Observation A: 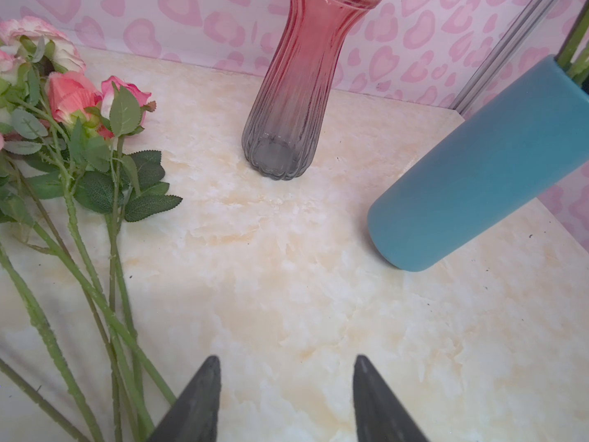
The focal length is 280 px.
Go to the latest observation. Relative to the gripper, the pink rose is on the left.
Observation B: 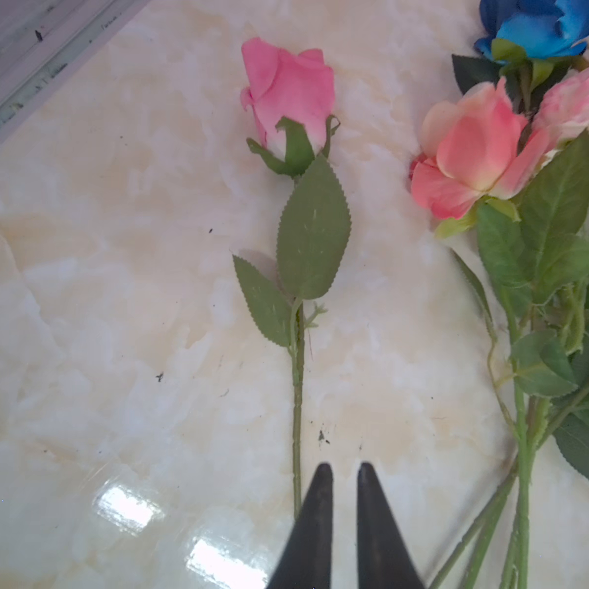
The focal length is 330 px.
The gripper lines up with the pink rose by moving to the right.
